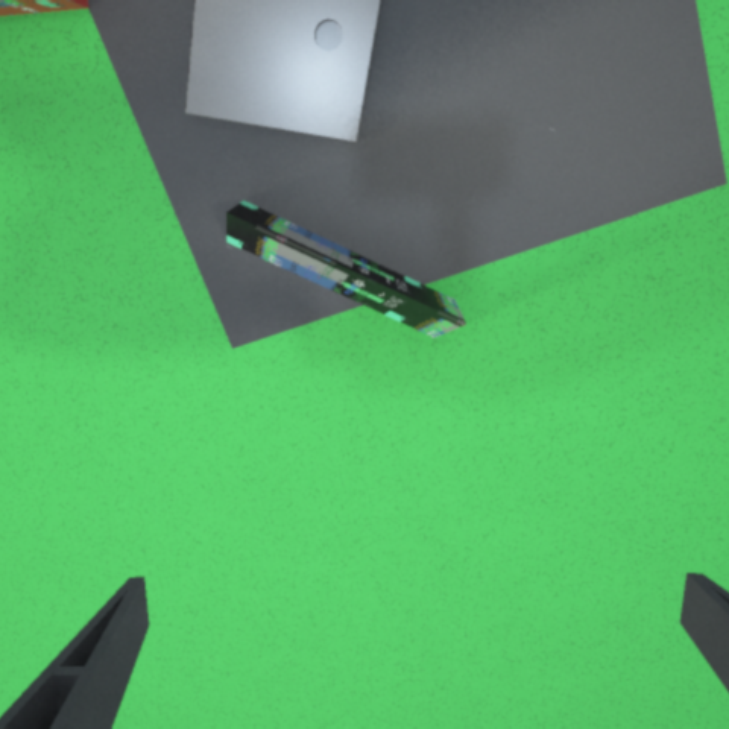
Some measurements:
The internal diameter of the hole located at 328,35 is 0.013 meters.
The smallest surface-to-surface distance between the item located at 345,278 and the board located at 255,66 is 0.037 meters.
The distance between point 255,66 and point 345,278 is 0.107 meters.
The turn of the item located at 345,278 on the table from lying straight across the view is 26°.
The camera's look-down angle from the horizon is 70°.
